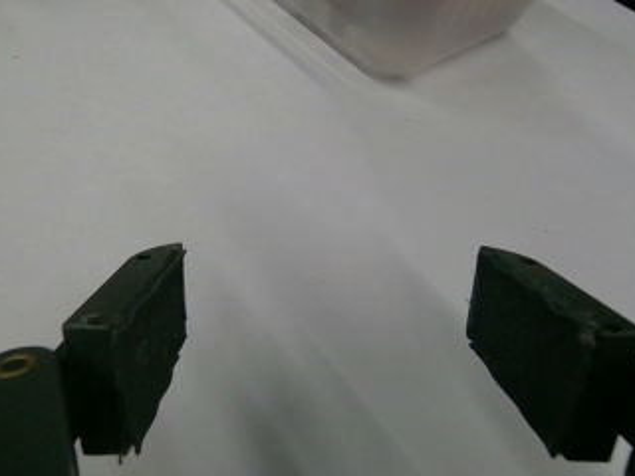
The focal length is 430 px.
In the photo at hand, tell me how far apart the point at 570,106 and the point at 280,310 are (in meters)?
0.210

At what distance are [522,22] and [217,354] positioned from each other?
295 millimetres

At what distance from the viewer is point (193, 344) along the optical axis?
5.36 inches

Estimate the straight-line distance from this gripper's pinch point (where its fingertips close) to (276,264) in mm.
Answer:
48

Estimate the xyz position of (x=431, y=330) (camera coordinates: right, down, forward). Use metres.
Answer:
(0.040, 0.032, 0.155)

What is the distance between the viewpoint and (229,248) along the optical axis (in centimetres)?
15.8

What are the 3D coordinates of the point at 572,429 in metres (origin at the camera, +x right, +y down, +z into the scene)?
(0.040, 0.031, 0.071)

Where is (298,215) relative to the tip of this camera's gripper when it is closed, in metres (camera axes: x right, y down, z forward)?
(-0.008, -0.016, 0.059)

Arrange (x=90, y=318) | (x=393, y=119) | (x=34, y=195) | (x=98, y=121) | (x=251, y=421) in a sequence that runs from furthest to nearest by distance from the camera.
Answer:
(x=393, y=119)
(x=98, y=121)
(x=34, y=195)
(x=251, y=421)
(x=90, y=318)

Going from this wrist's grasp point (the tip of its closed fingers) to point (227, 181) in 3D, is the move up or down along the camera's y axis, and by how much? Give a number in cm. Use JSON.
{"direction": "up", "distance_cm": 3.0}

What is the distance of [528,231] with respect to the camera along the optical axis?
0.626 ft

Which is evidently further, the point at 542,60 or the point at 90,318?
the point at 542,60

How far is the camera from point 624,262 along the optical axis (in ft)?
0.628

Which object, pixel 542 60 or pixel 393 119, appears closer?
pixel 393 119

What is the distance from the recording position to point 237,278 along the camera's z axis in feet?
0.497

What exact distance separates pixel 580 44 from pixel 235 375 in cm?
30.6

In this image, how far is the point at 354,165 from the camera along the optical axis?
19.3 cm

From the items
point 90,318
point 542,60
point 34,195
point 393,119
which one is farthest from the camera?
point 542,60

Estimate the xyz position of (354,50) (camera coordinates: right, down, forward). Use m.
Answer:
(0.019, -0.098, 0.228)

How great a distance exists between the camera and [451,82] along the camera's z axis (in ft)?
0.797

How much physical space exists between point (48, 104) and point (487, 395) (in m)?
0.210

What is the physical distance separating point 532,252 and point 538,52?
0.162 meters

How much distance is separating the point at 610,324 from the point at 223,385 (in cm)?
10.1

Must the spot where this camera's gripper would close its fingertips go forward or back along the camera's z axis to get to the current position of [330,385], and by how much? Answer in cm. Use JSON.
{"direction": "forward", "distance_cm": 2.4}

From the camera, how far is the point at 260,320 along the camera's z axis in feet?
0.475

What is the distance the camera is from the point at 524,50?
0.277 metres

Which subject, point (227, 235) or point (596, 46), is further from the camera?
point (596, 46)
